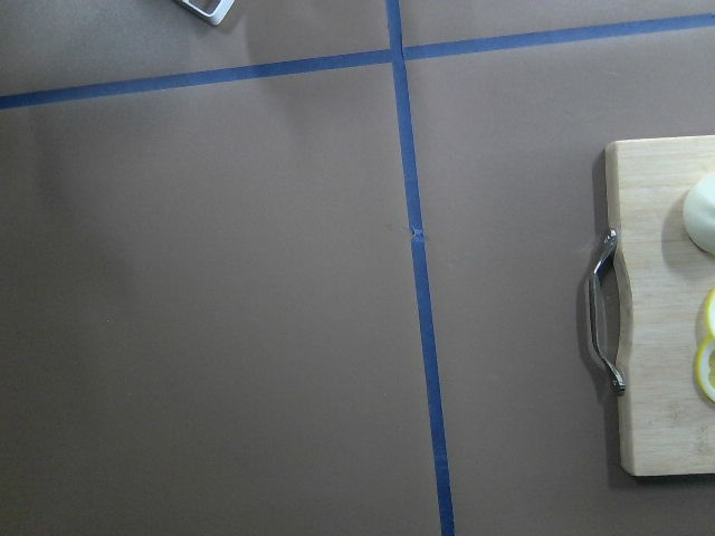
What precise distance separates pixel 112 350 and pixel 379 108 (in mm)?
271

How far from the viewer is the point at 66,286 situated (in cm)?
39.4

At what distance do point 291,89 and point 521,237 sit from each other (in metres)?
0.203

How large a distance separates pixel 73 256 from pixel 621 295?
1.337ft

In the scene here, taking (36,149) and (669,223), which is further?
(36,149)

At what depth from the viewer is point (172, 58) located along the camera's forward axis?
0.392 m

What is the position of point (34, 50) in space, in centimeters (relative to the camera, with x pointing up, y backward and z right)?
(16.9, -39.6, -24.9)

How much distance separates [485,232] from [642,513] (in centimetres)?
23.4

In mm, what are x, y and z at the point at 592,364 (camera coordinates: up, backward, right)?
(-68, -379, 171)

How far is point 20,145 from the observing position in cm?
39.6

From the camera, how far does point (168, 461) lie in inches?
15.38

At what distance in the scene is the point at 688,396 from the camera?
36.1 cm

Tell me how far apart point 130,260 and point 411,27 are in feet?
0.899

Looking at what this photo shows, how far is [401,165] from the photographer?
38.6 centimetres

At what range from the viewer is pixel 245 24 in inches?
15.38

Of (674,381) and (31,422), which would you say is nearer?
(674,381)

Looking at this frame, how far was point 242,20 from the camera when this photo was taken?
0.391m

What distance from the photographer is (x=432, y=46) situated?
386 mm

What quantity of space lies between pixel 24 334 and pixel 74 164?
0.135 metres

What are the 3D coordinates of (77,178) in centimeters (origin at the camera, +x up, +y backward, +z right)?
(7.1, -39.4, -21.3)
